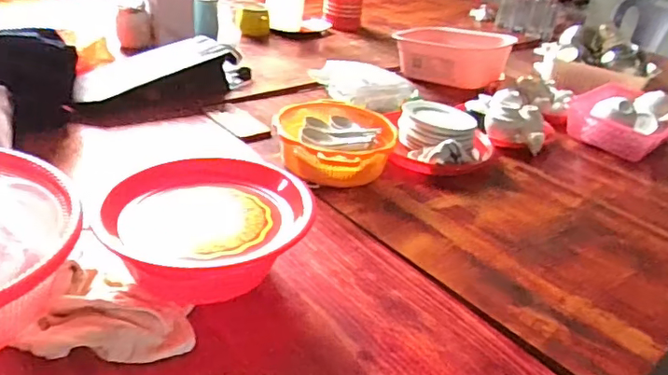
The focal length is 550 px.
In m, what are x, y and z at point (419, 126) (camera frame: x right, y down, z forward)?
(0.169, -0.121, 1.090)

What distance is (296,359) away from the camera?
60.3cm

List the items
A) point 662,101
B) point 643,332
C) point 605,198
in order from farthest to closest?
1. point 662,101
2. point 605,198
3. point 643,332

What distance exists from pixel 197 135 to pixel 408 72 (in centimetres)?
63.3

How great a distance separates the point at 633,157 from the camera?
113.4 cm

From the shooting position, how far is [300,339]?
626 millimetres

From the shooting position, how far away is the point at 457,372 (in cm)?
62.7

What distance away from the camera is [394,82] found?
4.141 feet

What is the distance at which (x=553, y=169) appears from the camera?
45.76 inches

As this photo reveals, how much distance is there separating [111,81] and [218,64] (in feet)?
0.76

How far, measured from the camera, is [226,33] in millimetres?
1625

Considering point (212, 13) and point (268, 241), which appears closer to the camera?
point (268, 241)

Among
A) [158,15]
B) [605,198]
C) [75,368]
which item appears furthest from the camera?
[158,15]

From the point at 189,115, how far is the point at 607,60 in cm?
109.6

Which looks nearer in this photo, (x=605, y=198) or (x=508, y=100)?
(x=605, y=198)

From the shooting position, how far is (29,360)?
0.56 m

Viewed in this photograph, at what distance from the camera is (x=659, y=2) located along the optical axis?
2.39 meters

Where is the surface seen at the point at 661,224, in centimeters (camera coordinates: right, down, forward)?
(56.6, 6.4, 95.2)

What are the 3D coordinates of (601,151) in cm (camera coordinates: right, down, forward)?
(55.5, -7.5, 114.4)

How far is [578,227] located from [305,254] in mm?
457

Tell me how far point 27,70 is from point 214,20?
2.241 feet

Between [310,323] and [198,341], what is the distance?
129mm

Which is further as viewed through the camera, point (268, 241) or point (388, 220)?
point (388, 220)
